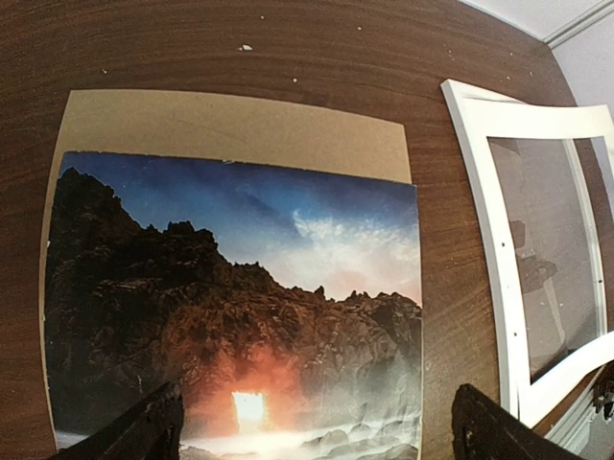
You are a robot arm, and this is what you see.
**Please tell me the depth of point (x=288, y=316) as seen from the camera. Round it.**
0.23 metres, roughly.

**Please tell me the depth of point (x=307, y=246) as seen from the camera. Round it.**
0.24 metres, roughly.

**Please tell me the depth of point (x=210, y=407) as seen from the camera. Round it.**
0.20 metres, roughly.

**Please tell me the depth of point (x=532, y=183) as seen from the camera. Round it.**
0.37 metres, roughly.

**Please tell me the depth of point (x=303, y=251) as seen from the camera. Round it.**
0.24 metres, roughly.

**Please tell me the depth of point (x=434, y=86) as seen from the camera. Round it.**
0.33 metres, roughly.

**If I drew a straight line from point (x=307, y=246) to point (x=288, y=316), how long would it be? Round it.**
That's roughly 0.05 metres.

